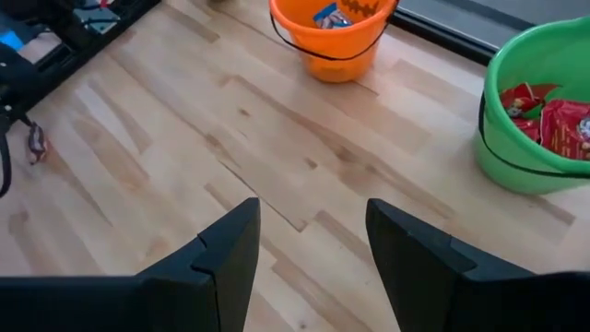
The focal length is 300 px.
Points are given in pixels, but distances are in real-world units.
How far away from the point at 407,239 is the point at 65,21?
720 millimetres

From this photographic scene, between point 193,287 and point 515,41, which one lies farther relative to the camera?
point 515,41

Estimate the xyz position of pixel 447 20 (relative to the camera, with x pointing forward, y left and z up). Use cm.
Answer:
(48.6, -25.1, 23.3)

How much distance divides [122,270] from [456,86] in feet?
1.790

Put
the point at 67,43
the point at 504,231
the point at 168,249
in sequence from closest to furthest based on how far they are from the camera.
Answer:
1. the point at 504,231
2. the point at 168,249
3. the point at 67,43

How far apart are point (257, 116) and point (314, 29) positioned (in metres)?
0.174

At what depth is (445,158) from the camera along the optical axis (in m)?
0.399

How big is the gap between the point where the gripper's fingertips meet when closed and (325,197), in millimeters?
301

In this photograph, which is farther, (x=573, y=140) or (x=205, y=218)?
(x=205, y=218)

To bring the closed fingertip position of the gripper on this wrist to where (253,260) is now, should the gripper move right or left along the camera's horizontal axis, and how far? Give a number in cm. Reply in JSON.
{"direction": "left", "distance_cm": 2.3}

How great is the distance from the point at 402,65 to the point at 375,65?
0.134 feet

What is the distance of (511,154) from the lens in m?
0.277

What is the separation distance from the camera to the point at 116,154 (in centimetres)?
50.1

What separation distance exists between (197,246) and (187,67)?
0.548 metres

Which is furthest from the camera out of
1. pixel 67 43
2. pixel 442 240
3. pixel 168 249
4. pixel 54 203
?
pixel 67 43

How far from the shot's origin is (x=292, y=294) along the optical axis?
0.366 m

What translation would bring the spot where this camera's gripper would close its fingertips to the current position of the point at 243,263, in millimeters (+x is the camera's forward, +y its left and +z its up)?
(-27, 24, -9)

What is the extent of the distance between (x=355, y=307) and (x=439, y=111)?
0.947 feet

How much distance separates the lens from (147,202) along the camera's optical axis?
454 mm

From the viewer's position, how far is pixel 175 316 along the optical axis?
0.046 meters

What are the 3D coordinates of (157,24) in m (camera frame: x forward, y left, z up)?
(0.621, 0.283, 0.289)

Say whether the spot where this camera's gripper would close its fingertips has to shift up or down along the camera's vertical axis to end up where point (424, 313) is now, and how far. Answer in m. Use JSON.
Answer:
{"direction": "down", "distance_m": 0.017}

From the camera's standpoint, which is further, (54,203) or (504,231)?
(54,203)

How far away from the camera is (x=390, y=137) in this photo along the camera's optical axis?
42.5 centimetres

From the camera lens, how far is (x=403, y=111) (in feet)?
1.438

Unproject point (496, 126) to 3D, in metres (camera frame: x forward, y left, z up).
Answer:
(0.275, -0.187, 0.034)

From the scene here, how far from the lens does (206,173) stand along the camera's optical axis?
455 mm
